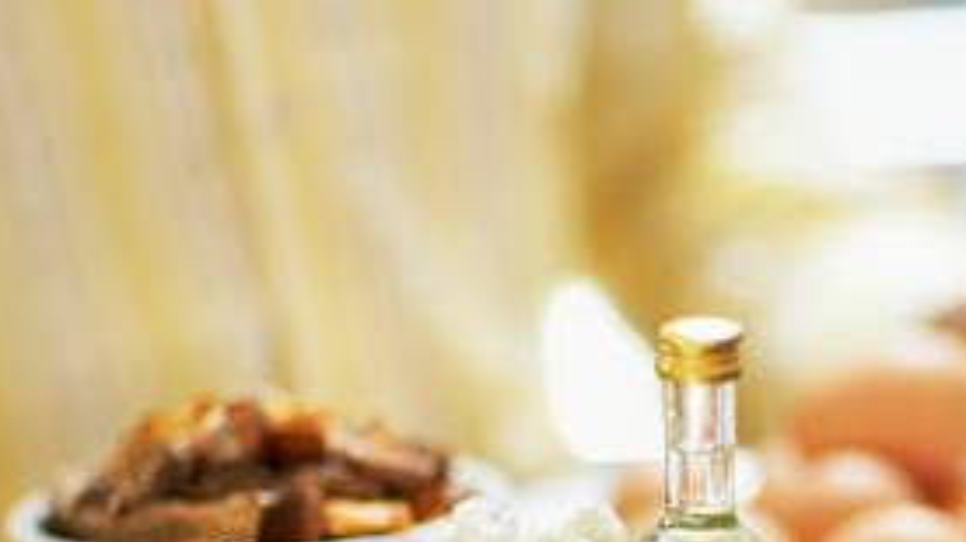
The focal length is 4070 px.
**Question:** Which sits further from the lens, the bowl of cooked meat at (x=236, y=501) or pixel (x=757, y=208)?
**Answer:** Looks like pixel (x=757, y=208).

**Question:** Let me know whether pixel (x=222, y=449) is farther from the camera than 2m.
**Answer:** No

